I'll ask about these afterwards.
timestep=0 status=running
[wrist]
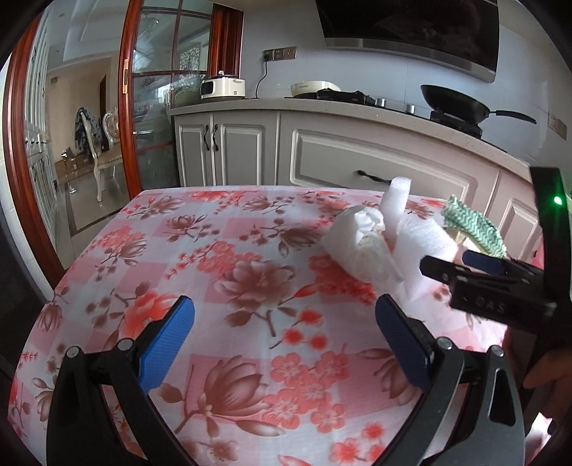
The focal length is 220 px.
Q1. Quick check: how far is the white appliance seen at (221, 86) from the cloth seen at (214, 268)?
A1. That's roughly 124.5 cm.

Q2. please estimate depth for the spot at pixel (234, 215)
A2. Approximately 34.4 cm.

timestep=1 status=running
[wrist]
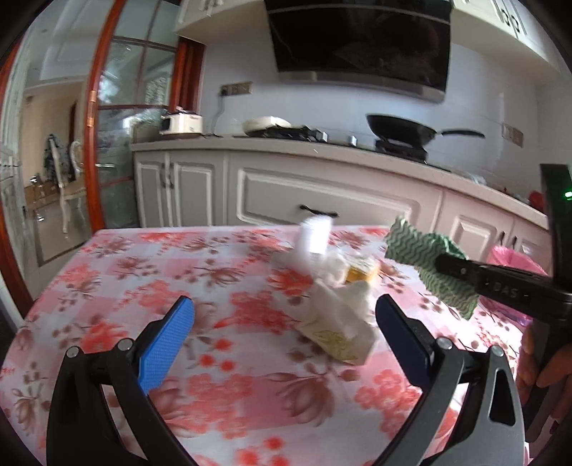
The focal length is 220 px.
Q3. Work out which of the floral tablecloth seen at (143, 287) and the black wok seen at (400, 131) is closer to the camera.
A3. That would be the floral tablecloth.

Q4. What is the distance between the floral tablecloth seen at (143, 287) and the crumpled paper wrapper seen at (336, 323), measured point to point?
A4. Estimated: 26.6 cm.

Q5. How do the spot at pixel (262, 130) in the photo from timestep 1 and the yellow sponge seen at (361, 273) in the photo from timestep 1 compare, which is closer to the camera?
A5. The closer one is the yellow sponge seen at (361, 273) in the photo from timestep 1.

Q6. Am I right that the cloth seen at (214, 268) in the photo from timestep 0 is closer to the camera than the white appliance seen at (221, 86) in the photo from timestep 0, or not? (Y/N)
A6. Y

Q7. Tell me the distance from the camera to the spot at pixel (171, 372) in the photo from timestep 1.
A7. Looks like 16.3 cm.

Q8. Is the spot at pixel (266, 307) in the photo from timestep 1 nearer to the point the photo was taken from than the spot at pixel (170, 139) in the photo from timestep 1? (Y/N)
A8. Y

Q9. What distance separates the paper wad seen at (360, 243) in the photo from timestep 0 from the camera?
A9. 21.1 cm or so.

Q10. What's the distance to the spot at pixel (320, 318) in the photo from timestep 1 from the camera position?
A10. Its depth is about 21.8 cm.

